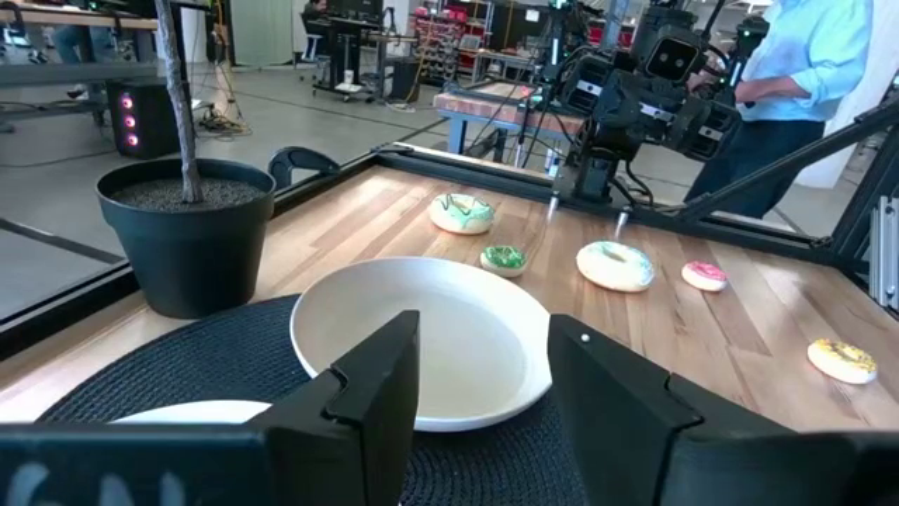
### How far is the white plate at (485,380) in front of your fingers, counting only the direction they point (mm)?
181 millimetres

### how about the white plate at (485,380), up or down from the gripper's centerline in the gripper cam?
down

